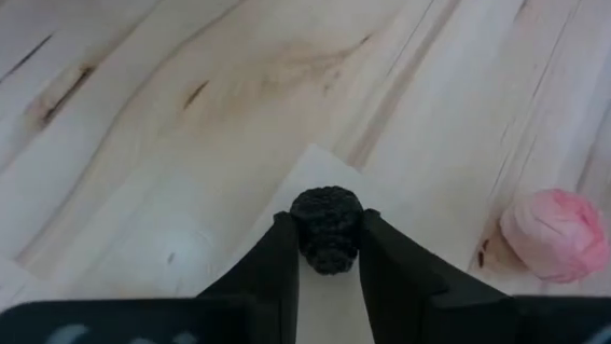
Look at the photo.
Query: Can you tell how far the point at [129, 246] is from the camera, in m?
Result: approximately 0.111 metres
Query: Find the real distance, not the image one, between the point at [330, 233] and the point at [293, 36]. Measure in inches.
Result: approximately 3.3 inches
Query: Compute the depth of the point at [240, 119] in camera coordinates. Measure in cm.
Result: approximately 12.9 centimetres
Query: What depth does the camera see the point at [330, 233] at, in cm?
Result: approximately 10.4 centimetres
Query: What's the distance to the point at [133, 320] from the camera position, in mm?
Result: approximately 35 millimetres
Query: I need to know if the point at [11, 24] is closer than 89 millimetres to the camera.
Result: nope
